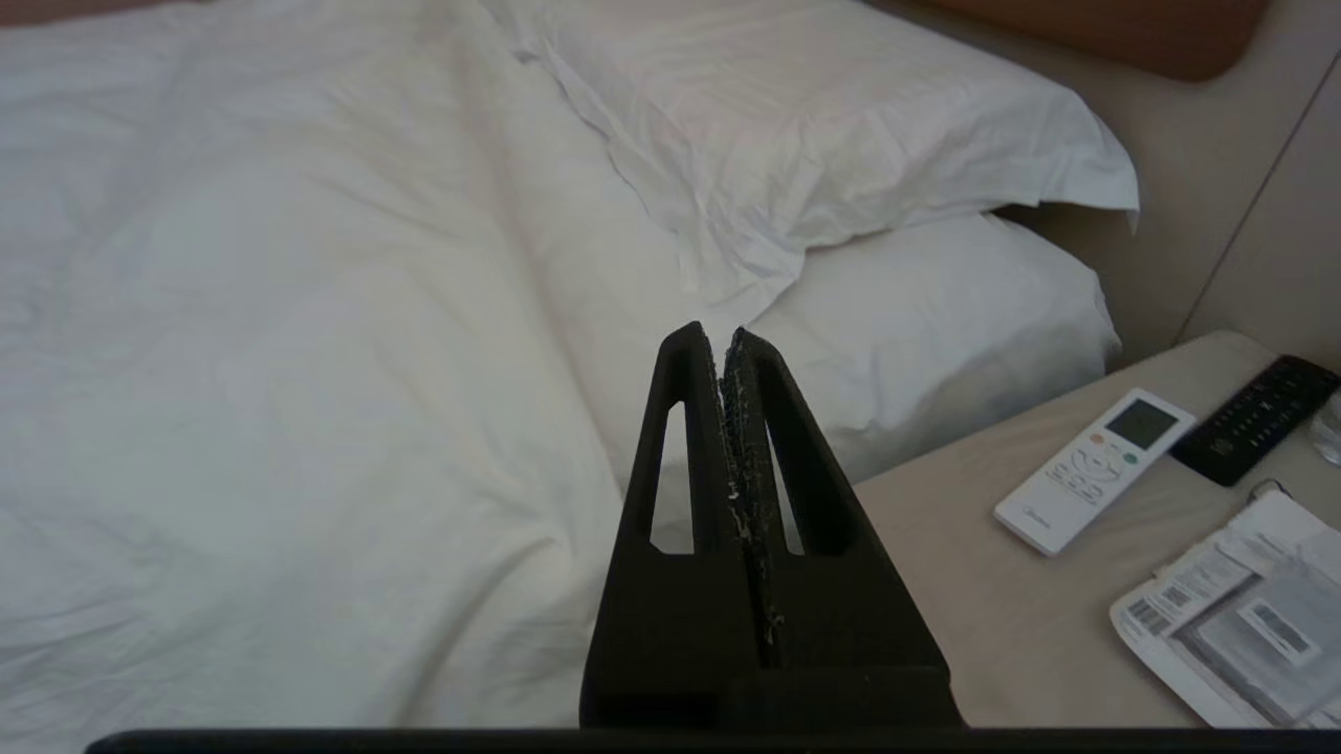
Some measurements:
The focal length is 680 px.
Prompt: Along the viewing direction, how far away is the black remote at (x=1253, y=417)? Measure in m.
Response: roughly 0.555 meters

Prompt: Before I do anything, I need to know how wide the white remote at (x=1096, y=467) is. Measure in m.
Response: roughly 0.053 meters

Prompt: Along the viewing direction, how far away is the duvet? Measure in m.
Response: roughly 0.465 meters

